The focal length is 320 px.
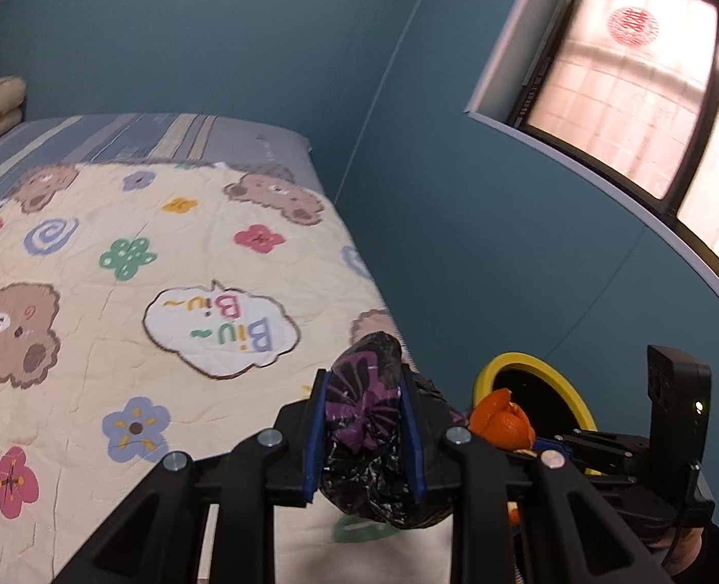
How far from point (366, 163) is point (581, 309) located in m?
1.256

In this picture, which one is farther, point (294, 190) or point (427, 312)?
point (427, 312)

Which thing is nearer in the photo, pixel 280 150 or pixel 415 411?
pixel 415 411

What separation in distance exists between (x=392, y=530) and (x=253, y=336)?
266mm

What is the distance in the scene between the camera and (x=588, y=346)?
49.2cm

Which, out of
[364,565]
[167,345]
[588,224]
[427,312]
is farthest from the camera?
[427,312]

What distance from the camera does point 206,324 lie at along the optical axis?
349 millimetres

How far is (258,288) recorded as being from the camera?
0.424 meters

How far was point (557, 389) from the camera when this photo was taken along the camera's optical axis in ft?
1.512

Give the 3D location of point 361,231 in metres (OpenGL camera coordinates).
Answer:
(0.011, 0.287, -1.474)

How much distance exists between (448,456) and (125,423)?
307 mm

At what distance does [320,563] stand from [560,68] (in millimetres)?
1280

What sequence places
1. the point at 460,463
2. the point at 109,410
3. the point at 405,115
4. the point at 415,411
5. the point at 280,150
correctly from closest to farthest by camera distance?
the point at 460,463 → the point at 415,411 → the point at 109,410 → the point at 280,150 → the point at 405,115

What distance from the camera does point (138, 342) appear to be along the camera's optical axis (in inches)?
11.65

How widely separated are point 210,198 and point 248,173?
0.510ft

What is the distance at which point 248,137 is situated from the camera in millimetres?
1098

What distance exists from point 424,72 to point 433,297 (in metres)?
0.953

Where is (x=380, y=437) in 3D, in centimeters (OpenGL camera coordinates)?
(0.7, -4.7, -9.3)

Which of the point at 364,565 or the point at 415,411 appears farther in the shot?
the point at 364,565

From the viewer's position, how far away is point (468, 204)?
84.7 centimetres

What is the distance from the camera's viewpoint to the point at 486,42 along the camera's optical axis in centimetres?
74.6

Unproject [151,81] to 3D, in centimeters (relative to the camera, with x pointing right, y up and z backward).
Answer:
(-103.2, 105.6, -103.4)

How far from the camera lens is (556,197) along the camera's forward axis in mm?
581
